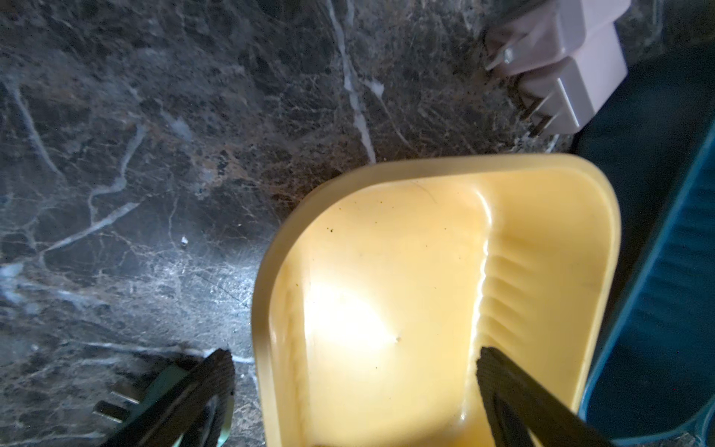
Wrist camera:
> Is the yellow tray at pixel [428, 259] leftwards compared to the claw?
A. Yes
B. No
B.
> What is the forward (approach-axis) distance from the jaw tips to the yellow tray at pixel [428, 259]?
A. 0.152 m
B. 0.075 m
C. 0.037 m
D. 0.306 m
B.
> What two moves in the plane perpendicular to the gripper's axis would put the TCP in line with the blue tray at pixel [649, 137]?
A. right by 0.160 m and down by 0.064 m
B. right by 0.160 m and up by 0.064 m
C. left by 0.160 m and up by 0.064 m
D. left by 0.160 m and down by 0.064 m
B.
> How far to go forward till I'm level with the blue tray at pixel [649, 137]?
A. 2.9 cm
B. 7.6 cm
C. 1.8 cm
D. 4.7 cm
B.
